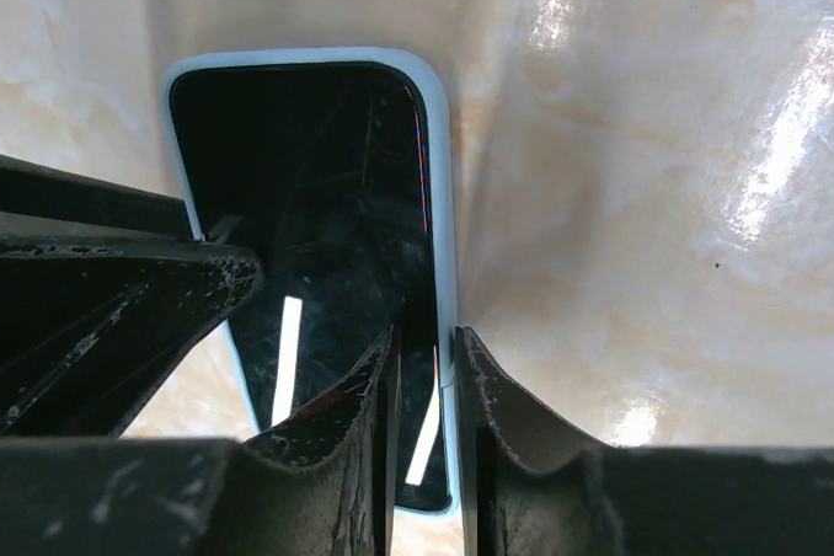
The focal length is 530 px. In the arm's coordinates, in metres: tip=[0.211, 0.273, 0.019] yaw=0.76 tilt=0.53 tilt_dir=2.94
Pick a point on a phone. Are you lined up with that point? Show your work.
Phone: at (310, 128)
Going straight down, the gripper lands at: (429, 337)
Gap right in the image ≈ -0.030 m
Gap up in the image ≈ 0.056 m
Image right, in the arm's axes = (cos(yaw), sin(yaw)) = (cos(0.76), sin(0.76)) = (0.725, 0.689)
Image up, in the arm's axes = (-sin(yaw), cos(yaw)) = (-0.689, 0.725)
Move = gap right * image right + gap up * image up = -0.030 * (0.725, 0.689) + 0.056 * (-0.689, 0.725) = (-0.060, 0.020) m
Target = tip + move = (0.211, 0.273) + (-0.060, 0.020) = (0.151, 0.293) m
Length of the move = sqrt((-0.060)^2 + 0.020^2) = 0.063 m
Lined up (within 0.02 m)? 0.063 >= 0.02, so no
